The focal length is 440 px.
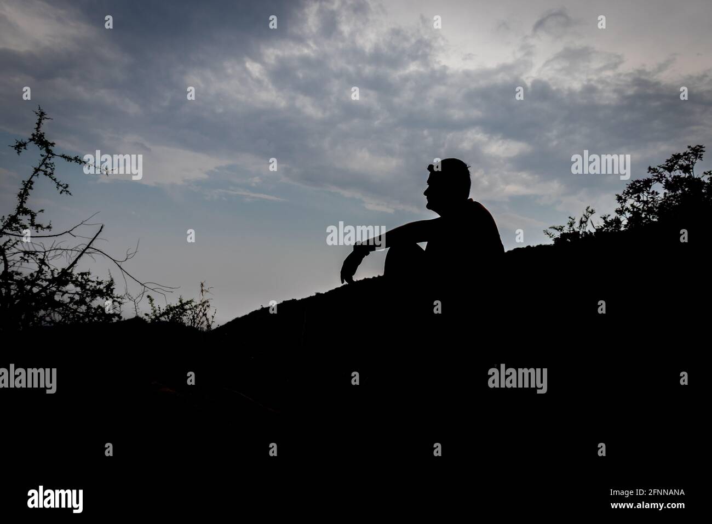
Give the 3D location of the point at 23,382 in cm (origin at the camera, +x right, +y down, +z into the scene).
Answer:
(-258, 94, 338)

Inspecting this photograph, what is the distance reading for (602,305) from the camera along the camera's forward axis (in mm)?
7414

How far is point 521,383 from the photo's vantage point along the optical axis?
479 cm

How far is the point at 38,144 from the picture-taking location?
4.95m

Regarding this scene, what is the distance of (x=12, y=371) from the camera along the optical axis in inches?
140

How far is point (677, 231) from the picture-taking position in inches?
364

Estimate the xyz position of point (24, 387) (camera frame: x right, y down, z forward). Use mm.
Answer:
(-2529, 959, 3318)

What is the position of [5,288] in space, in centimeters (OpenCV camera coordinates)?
(-360, 27, 447)

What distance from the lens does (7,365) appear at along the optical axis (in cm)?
368

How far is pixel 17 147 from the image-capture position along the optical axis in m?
4.83

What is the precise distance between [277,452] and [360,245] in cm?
183

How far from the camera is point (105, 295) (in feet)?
16.6
